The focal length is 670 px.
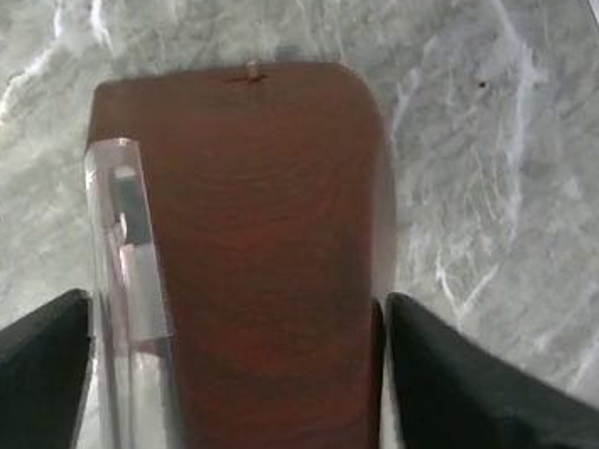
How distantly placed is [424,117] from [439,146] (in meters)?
0.015

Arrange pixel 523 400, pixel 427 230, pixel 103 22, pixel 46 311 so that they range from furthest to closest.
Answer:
pixel 427 230, pixel 103 22, pixel 46 311, pixel 523 400

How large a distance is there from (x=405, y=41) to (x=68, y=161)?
149 millimetres

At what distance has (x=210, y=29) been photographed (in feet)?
0.876

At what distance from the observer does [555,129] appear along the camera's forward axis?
0.300m

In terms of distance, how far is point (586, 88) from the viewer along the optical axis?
0.978 ft

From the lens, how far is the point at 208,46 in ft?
0.880

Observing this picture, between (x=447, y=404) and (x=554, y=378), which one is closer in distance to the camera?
(x=447, y=404)

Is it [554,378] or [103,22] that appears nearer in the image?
[103,22]

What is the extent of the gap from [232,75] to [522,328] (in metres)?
0.181

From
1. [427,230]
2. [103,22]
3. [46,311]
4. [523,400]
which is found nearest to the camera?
[523,400]

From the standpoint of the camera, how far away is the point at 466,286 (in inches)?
12.24

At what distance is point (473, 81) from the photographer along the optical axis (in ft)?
0.949

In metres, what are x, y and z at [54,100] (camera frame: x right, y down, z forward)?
(-0.099, -0.050, 0.263)

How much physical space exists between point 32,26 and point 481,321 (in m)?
0.236

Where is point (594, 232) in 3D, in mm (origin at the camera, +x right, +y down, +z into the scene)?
(137, 3, 315)

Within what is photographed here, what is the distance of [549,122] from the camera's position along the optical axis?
299 mm

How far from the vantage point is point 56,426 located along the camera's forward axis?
0.125 metres

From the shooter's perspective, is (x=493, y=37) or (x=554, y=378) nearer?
(x=493, y=37)

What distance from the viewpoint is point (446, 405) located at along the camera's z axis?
0.345 ft

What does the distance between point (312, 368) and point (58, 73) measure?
0.182 metres

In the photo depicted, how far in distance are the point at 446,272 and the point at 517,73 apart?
9.3 centimetres

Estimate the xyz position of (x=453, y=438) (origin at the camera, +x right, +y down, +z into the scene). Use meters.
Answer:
(0.023, 0.032, 0.101)
